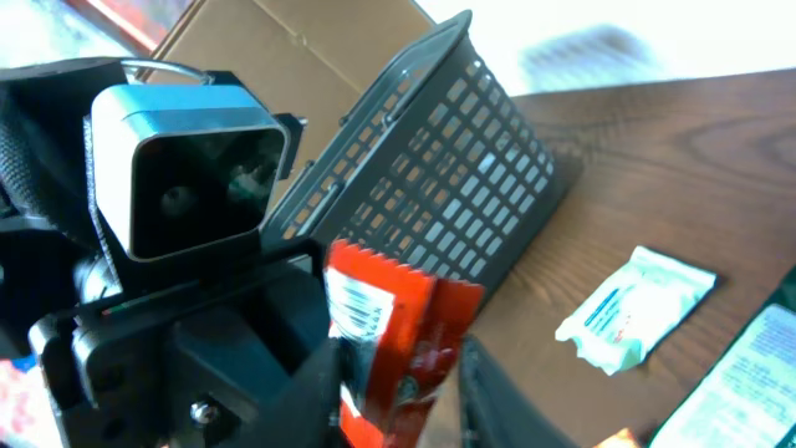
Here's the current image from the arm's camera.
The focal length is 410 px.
If this photo were converted to a disparity image with closer points shown lighter, which would be lighter, the barcode or the narrow packet located at (644,298)? Format: JSON

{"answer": "the barcode"}

After mirroring the image left-to-right, would the barcode sit to the right or left of the narrow packet located at (644,298)? Format: JSON

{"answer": "right"}

Were the two exactly the same model, which would appear tinier in this gripper's view, the narrow packet located at (644,298) or the red packet located at (402,311)? Format: JSON

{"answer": "the narrow packet"}

If I tell you to grab whichever is farther right in the image, which do you take, the narrow packet located at (644,298) or the barcode? Format: JSON

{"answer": "the narrow packet"}

